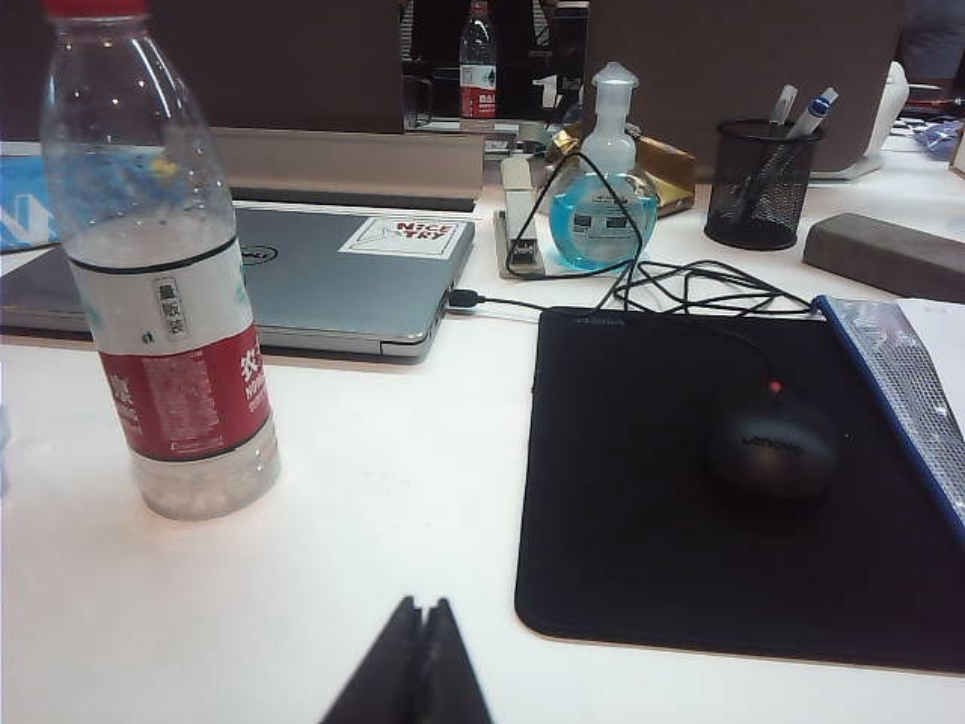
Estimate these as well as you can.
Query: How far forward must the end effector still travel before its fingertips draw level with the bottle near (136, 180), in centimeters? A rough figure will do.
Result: 18cm along the approach axis.
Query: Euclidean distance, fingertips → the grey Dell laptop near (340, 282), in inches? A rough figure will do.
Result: That's about 17in.
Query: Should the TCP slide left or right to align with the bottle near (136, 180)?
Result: Left, I think.
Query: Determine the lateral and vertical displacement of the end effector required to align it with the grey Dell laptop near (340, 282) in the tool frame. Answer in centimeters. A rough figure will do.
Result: You'd move 11cm to the left and 13cm down.
